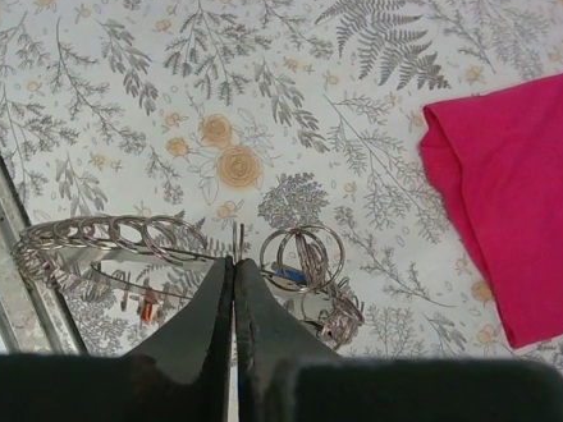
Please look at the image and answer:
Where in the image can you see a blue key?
[292,273]

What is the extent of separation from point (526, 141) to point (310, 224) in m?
0.215

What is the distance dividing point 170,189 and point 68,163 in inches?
3.66

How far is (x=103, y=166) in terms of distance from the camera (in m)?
0.427

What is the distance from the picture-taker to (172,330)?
0.089 m

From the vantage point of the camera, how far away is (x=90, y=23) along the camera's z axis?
1.510 ft

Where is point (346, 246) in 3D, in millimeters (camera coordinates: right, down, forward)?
(55, 30, 442)

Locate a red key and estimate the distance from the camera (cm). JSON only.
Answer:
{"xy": [147, 303], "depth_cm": 40.2}

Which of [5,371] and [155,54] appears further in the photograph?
[155,54]

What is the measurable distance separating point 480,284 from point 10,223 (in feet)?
1.335

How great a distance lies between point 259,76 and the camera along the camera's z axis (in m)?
0.472

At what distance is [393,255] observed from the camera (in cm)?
44.7

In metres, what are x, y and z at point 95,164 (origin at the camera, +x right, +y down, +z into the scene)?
(-0.164, -0.041, 0.427)

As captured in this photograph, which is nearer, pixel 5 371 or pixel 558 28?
pixel 5 371

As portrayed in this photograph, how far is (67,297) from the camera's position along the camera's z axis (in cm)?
39.6

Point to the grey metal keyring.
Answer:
[119,239]

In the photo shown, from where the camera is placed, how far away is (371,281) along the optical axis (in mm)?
438

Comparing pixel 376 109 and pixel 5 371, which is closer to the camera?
pixel 5 371

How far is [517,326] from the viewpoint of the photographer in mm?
437

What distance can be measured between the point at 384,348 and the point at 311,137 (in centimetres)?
19.4
